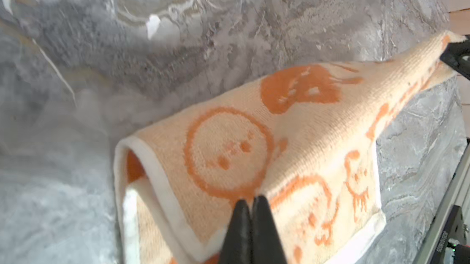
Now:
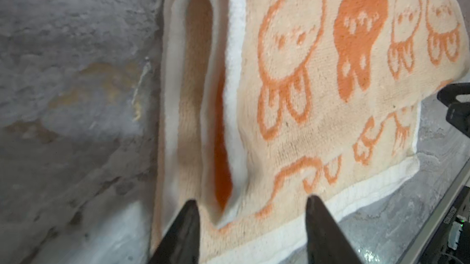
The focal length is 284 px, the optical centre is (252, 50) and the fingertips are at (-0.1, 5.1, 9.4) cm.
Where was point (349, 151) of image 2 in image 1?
[309, 240]
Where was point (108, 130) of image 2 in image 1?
out of view
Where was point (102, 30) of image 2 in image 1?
[75, 256]
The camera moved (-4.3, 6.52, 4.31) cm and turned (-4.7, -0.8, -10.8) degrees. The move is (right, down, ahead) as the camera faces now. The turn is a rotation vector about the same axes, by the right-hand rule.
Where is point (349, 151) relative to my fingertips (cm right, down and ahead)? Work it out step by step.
In image 1: (309, 240)
Lens distortion: small
With the camera's turn undone = (309, 240) rotated by (4.7, 0.8, 10.8) degrees = (277, 216)
Shift in x = 277 - 349 = -72 px
Pixels from centre = 277 - 252 = 25 px
Depth = (focal length × move right - pixels from centre × move ahead) / shift = (284 × (-4.3) - 25 × 4.31) / (-72) = (-1221.2 - 107.75) / (-72) = -1328.95 / (-72) = 18.5 cm
Right of the camera ≈ 6.3 cm
Down from the camera ≈ 6.1 cm
Offset = (right, down, depth) - fingertips = (6.3, 6.1, 18.5) - (-0.1, 5.1, 9.4) = (6.4, 1.0, 9.1) cm
Between the fingers? no
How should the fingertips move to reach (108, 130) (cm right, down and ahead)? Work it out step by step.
In image 1: out of view, so can't triangulate
Depth by eye ≈ 9.5 cm
Right of the camera ≈ -4.8 cm
Down from the camera ≈ 2.5 cm
Offset = (right, down, depth) - fingertips = (-4.8, 2.5, 9.5) - (-0.1, 5.1, 9.4) = (-4.7, -2.6, 0.1) cm
Between the fingers? no
